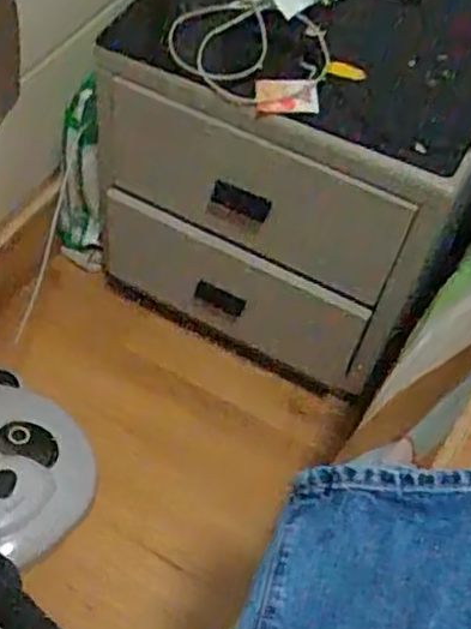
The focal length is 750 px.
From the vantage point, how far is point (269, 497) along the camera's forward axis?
42.94 inches

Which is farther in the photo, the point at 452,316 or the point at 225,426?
the point at 225,426

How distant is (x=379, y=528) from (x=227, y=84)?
62.3 cm

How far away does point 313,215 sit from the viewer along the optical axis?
39.15 inches

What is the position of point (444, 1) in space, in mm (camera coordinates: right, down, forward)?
(253, -377, 1080)

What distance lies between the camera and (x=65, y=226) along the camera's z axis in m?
1.298

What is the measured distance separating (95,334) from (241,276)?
27.3 centimetres

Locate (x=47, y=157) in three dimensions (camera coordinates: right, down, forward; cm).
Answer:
(-29.4, -23.7, 120.8)

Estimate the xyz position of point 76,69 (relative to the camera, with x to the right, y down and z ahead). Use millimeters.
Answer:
(-220, -324, 1085)

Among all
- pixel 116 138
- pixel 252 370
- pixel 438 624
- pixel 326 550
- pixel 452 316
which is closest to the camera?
pixel 438 624

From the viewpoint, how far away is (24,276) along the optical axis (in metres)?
1.234

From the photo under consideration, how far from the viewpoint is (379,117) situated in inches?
41.03

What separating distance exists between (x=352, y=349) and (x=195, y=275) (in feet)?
0.840

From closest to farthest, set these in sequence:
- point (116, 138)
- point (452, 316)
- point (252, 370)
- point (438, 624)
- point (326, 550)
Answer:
point (438, 624)
point (326, 550)
point (452, 316)
point (116, 138)
point (252, 370)

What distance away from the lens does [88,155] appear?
115.2 cm

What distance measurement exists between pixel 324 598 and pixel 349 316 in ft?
2.146

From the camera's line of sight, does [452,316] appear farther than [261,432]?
No

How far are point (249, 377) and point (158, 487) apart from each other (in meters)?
0.236

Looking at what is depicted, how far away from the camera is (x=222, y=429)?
3.848 feet

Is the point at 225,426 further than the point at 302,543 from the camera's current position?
Yes

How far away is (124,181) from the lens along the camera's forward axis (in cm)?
112.7

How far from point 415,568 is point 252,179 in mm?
644

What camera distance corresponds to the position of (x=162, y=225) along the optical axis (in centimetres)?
113.1
